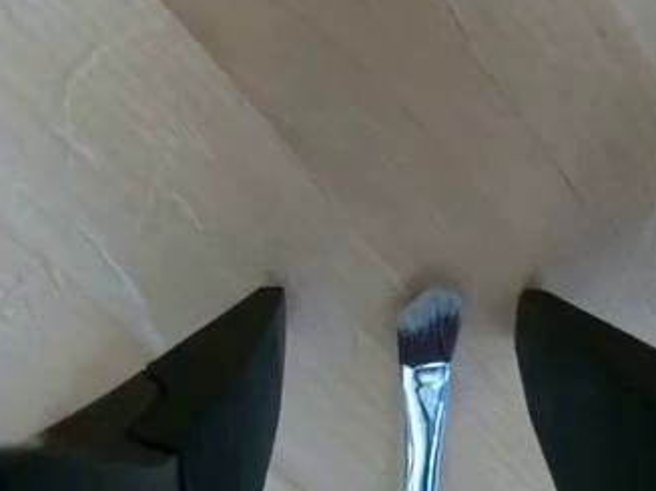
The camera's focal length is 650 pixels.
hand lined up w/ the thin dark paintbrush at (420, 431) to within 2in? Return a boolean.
True
